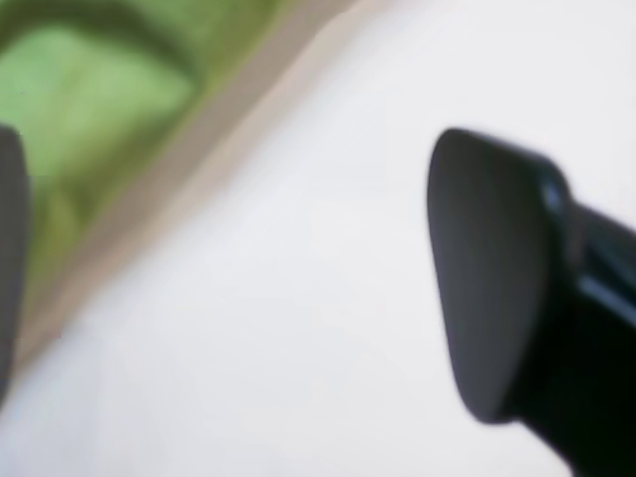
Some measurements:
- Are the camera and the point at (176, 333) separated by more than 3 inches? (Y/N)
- Y
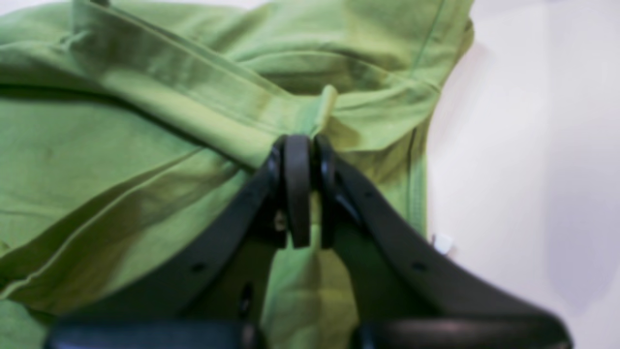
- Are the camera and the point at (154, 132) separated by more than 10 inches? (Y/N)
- N
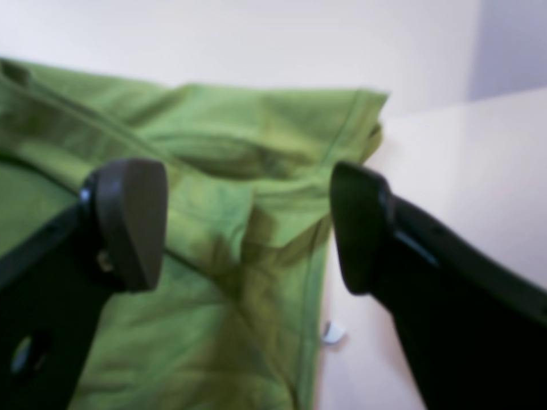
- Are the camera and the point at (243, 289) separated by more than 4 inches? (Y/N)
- Y
